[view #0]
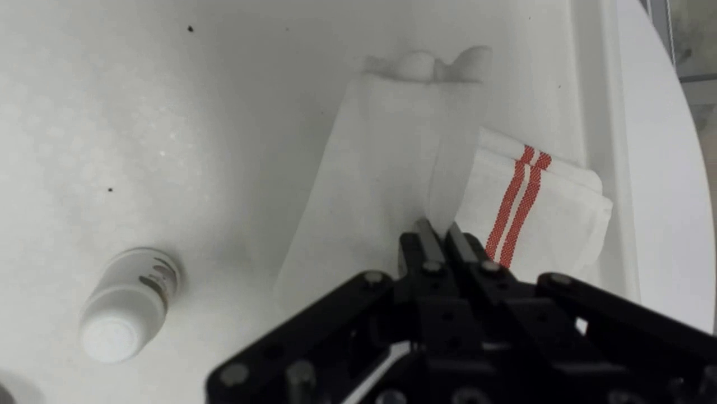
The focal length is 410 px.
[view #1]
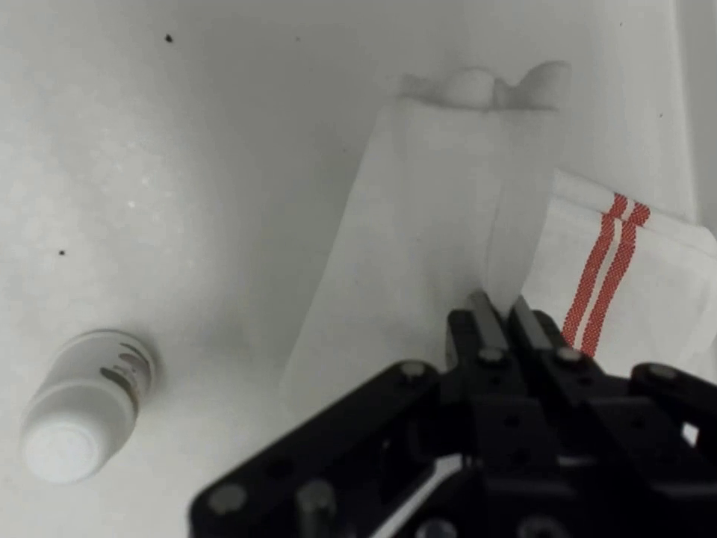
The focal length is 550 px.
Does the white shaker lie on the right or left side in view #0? left
